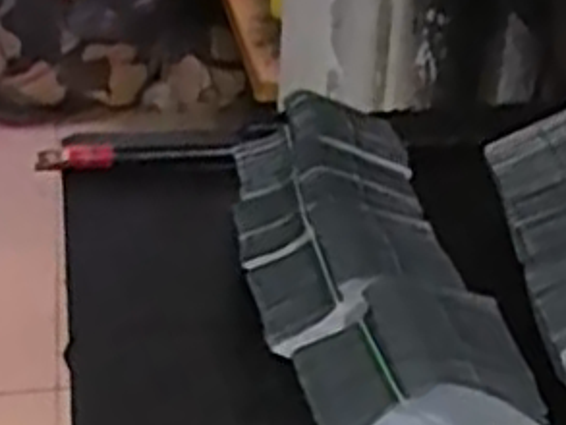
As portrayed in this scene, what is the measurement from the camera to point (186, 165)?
1186mm

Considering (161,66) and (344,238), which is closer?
(344,238)

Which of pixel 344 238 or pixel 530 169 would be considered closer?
pixel 344 238

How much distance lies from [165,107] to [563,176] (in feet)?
6.262

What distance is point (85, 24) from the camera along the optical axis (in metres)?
2.621

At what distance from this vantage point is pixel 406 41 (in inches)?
62.67

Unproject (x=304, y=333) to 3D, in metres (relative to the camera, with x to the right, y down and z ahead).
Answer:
(0.015, 0.087, 0.852)

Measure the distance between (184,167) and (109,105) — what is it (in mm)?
1650

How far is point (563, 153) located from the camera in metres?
1.042

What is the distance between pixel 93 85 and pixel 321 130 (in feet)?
5.829

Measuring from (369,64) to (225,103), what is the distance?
3.357 feet

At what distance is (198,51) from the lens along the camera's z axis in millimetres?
2789

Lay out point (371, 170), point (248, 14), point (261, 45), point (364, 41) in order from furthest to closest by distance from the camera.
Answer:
point (248, 14), point (261, 45), point (364, 41), point (371, 170)

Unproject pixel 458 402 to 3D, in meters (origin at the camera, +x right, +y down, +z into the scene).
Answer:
(0.115, 0.124, 0.764)

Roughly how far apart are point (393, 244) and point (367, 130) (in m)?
0.179

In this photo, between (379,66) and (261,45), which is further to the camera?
(261,45)

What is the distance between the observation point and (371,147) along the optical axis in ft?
3.409

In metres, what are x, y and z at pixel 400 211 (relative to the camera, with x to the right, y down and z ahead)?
(0.097, -0.001, 0.964)

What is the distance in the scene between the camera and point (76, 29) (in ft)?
8.669

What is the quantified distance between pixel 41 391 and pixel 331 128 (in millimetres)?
1069

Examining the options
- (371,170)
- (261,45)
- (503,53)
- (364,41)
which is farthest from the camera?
(261,45)

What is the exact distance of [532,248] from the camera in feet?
3.071

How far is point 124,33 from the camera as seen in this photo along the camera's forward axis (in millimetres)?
2719
